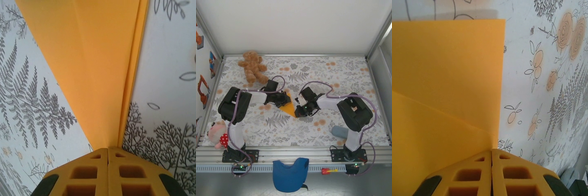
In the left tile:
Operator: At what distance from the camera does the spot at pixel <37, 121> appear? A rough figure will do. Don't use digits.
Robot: Fourteen centimetres.
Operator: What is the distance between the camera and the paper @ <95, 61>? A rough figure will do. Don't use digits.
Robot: Eight centimetres.
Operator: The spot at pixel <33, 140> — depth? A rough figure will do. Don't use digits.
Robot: Fifteen centimetres.
